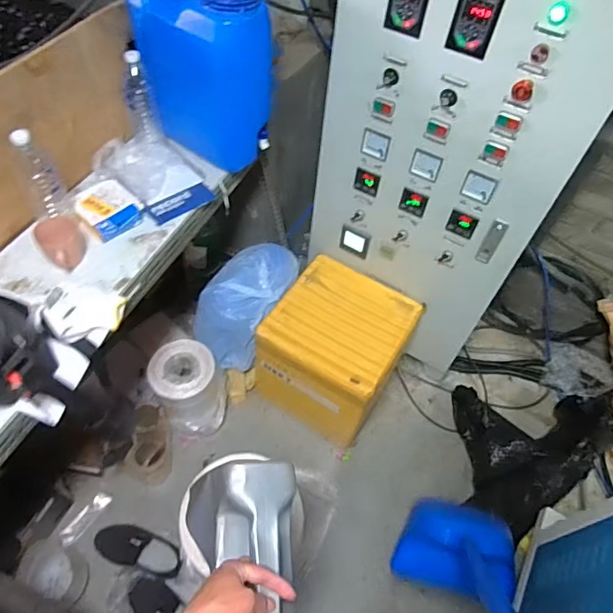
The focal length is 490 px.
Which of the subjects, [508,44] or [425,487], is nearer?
[508,44]

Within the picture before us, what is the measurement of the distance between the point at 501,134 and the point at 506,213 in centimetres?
20.5

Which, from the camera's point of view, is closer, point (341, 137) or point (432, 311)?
point (341, 137)

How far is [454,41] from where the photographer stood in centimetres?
97.7

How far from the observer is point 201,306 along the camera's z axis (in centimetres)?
161.2

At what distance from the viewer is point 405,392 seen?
1.866 metres

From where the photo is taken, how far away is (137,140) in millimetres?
1256

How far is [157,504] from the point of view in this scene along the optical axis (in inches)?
59.51

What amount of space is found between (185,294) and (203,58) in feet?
3.445

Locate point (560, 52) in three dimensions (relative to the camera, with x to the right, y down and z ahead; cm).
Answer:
(46.7, -46.9, 89.1)

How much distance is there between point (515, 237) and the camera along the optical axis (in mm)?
1234

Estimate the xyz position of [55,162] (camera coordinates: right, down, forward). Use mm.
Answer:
(-547, -313, 1032)

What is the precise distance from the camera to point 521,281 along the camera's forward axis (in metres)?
1.919

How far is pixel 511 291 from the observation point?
198.6 cm

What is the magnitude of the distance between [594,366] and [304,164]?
1402 millimetres

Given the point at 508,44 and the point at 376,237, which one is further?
the point at 376,237

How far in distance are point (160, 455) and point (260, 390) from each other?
40.3 cm

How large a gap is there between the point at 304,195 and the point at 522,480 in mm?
1210

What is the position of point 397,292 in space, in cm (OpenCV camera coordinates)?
(29.1, -4.8, 156.7)

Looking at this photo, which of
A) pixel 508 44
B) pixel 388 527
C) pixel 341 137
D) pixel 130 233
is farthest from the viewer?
pixel 388 527

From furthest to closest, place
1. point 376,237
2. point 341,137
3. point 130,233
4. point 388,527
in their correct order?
1. point 388,527
2. point 376,237
3. point 341,137
4. point 130,233

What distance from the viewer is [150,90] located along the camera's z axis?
119.3cm

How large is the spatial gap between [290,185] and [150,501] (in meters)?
1.151
